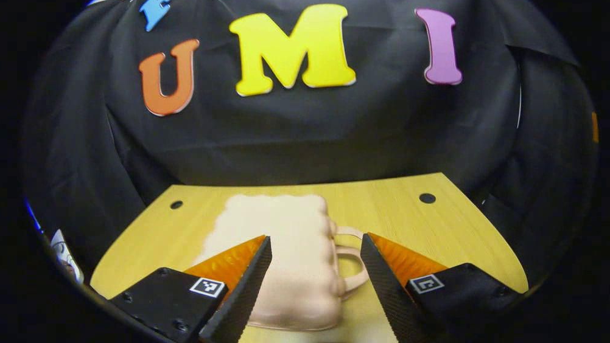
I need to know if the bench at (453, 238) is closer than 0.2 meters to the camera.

no

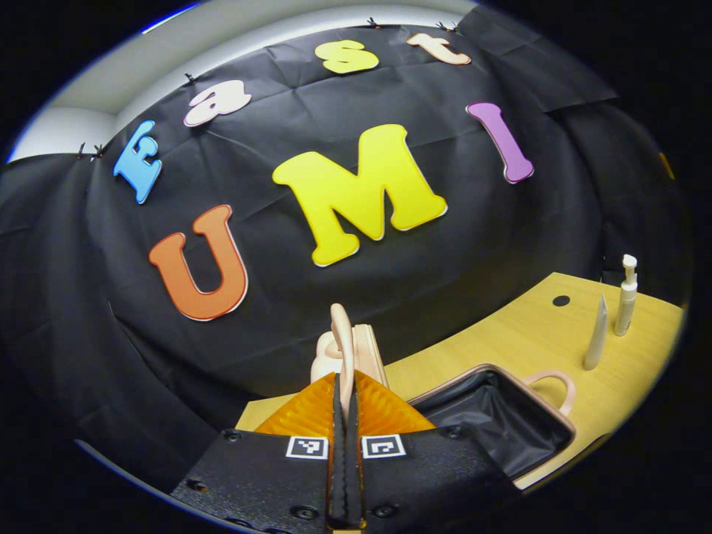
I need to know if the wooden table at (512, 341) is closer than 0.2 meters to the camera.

no

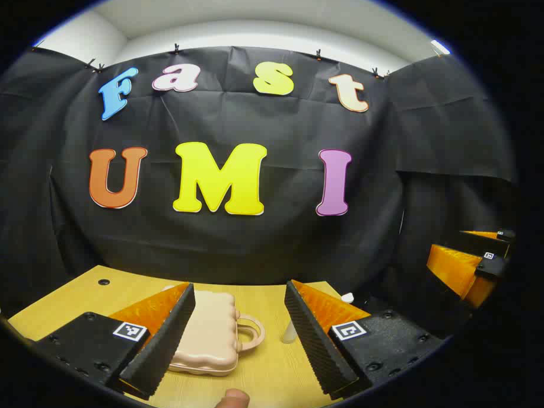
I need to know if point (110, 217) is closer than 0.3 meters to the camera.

no

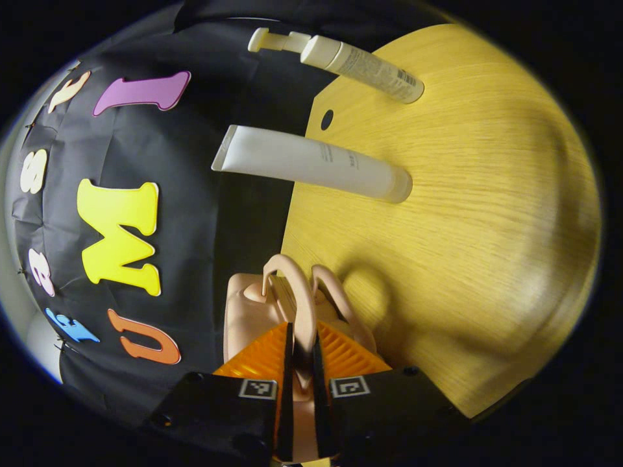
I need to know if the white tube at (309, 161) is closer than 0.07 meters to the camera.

no

